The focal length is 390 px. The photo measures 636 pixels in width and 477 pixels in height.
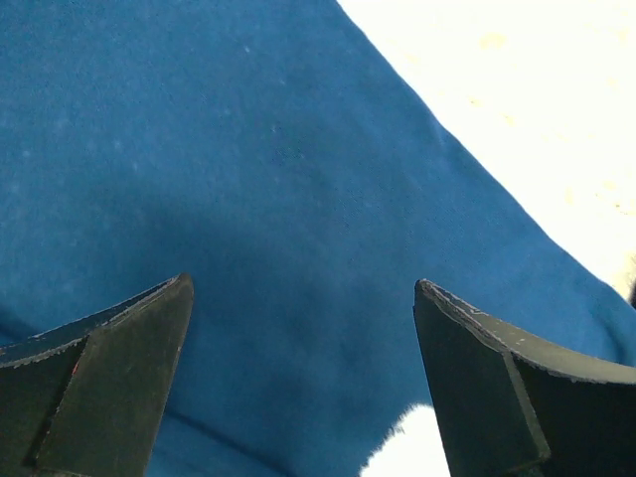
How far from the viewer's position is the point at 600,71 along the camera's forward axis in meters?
0.242

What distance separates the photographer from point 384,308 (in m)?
0.192

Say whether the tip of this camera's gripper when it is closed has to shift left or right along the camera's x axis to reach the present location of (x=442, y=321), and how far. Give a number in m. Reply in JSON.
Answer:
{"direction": "right", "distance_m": 0.043}

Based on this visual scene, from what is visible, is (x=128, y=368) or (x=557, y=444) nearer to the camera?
(x=557, y=444)

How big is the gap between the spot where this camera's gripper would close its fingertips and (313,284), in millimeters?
29

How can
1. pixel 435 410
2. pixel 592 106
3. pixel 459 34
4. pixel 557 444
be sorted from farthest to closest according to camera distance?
pixel 592 106, pixel 459 34, pixel 435 410, pixel 557 444

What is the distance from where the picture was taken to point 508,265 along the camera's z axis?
219mm

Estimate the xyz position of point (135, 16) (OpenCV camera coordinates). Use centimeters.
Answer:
(-6.8, -8.4, 14.4)

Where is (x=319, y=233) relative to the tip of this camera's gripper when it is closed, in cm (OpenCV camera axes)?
(0.7, -2.1, 2.8)

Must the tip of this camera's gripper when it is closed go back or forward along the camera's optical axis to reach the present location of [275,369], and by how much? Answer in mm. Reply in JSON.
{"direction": "forward", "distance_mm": 25}

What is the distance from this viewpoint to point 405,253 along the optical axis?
7.69 inches

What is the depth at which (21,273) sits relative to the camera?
5.39 inches

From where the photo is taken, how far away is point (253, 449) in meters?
0.170

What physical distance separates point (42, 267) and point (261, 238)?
0.082 meters

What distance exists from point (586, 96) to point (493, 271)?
13.0 centimetres

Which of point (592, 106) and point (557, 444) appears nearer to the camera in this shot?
point (557, 444)

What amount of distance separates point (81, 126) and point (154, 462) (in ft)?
0.434

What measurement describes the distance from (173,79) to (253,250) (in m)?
0.075

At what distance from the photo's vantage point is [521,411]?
7.0 cm

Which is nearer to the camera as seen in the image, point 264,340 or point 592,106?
point 264,340

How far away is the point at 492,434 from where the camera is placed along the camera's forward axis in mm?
81

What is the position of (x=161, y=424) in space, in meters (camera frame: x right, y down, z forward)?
(-0.062, 0.074, 0.155)

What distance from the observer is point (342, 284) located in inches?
7.22

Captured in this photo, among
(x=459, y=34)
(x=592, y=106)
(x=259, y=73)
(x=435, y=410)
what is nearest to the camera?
(x=435, y=410)

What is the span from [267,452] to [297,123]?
14.7 cm

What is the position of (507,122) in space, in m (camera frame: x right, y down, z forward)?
(0.107, -0.066, 0.217)
